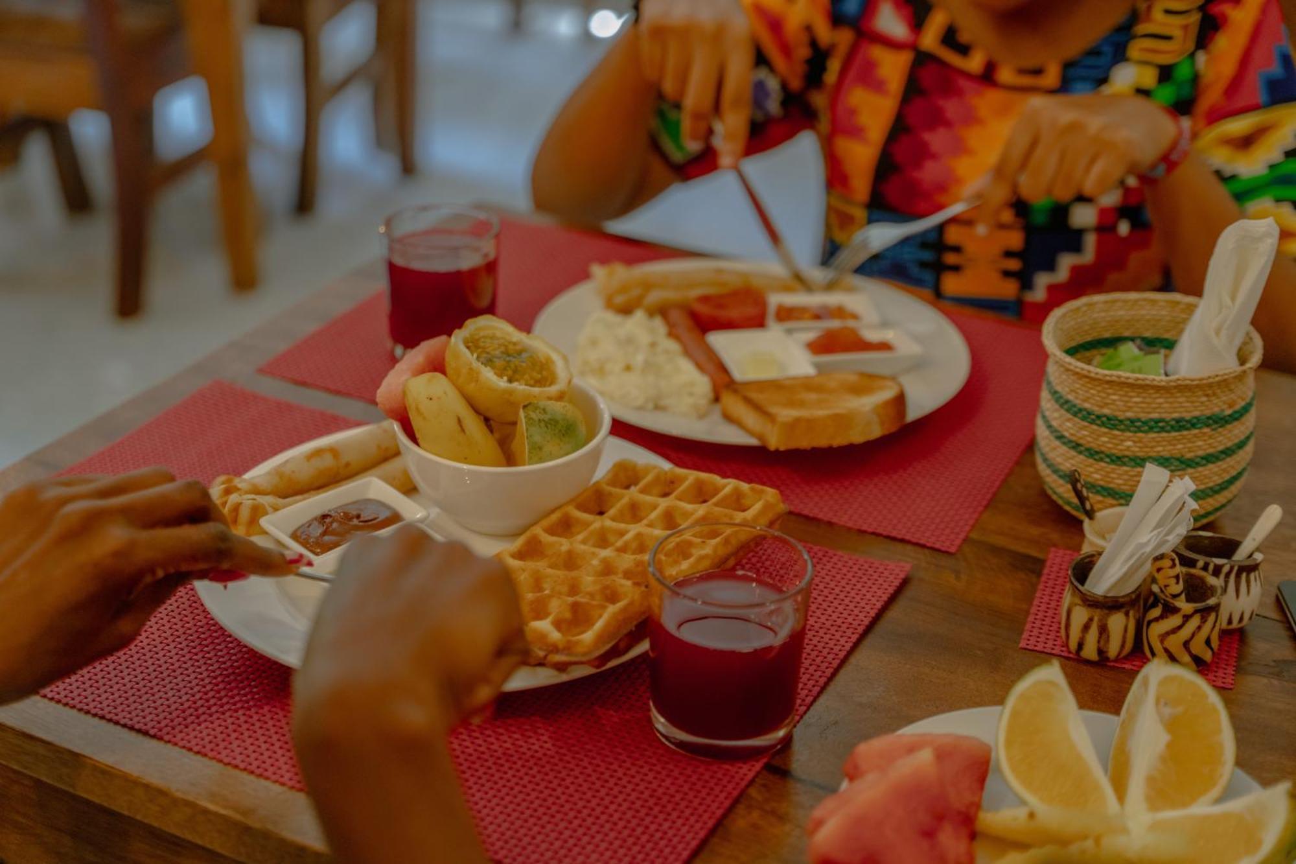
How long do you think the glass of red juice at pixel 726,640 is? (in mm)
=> 105
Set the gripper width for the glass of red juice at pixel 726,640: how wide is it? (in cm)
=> 6.9
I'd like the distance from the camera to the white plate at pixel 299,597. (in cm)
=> 95.5
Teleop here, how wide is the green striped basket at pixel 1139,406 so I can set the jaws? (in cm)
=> 13.1
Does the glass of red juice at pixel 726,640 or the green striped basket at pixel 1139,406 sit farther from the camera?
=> green striped basket
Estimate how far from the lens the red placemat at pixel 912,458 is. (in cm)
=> 114.3
